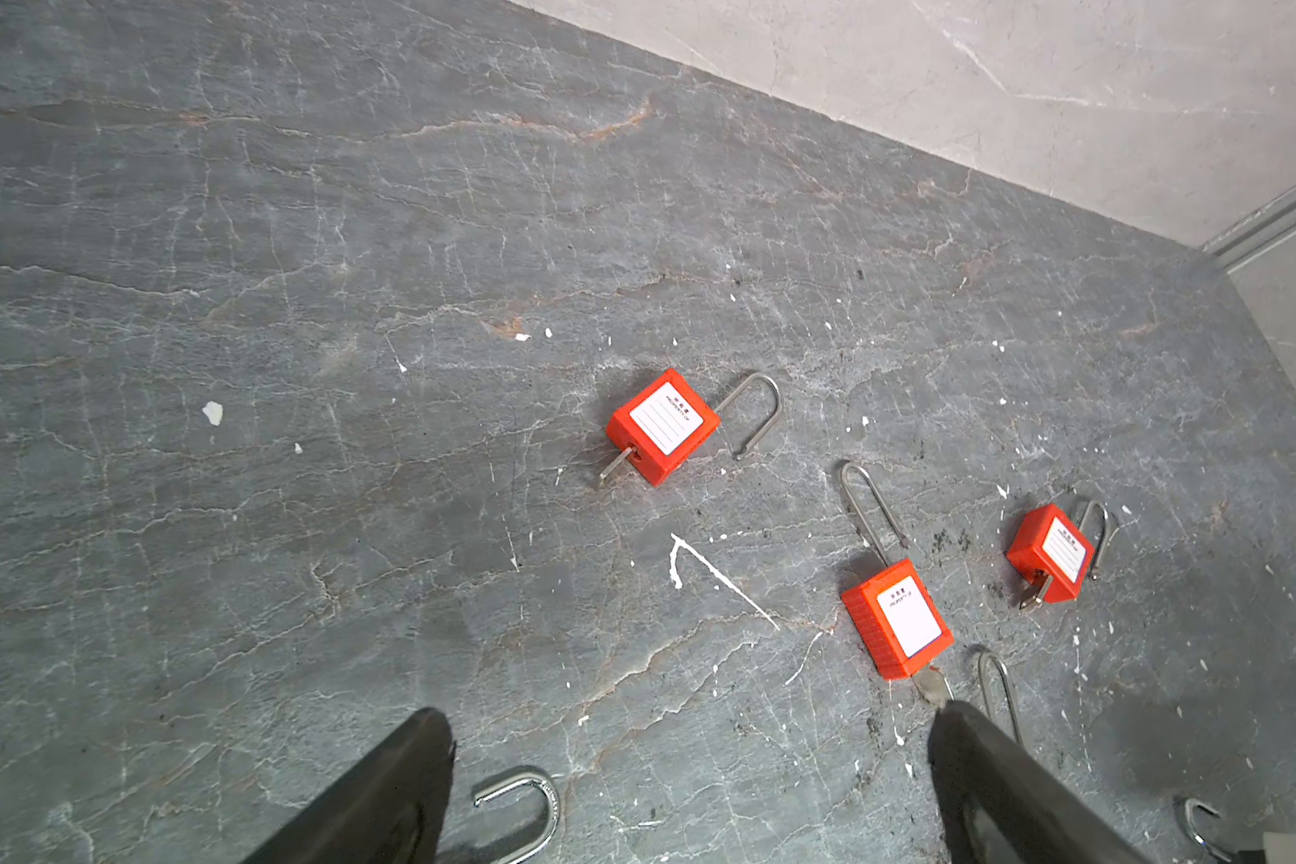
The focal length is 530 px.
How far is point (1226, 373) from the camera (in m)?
0.554
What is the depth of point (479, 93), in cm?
33.5
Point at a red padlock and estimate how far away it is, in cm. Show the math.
Position in the image: (1051, 554)
Opposite edges: (1057, 507), (1072, 600)
Span in the image = √((1072 − 1057)² + (600 − 507)²) = 94 px
True span ≈ 5.6 cm
Distance = focal length × true span / span in the image = 530 × 5.6 / 94 = 31.6 cm
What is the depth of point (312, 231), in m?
0.261
